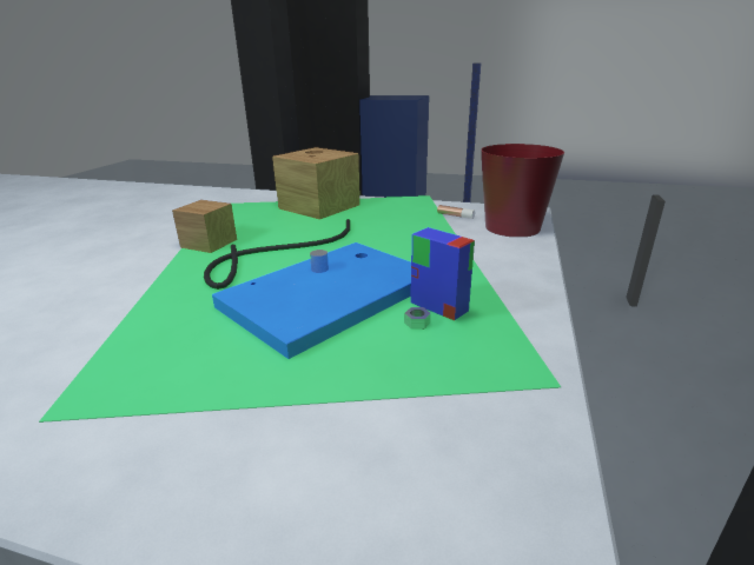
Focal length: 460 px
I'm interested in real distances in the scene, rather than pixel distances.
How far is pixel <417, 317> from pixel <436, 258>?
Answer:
approximately 43mm
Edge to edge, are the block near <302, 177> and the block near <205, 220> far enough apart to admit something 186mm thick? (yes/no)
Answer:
no
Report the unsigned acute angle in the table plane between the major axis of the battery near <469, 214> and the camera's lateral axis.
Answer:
approximately 32°
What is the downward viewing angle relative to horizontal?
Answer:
approximately 26°
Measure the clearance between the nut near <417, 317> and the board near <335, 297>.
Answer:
approximately 21mm
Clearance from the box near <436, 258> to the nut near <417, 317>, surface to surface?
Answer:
approximately 10mm
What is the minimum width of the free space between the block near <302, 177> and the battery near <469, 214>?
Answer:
approximately 102mm
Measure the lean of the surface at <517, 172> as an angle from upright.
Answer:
approximately 8°
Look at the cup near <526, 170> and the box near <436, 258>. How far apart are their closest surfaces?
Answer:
approximately 153mm
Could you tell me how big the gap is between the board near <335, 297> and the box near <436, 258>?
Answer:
approximately 7mm
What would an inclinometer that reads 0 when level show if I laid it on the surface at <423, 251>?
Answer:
approximately 90°
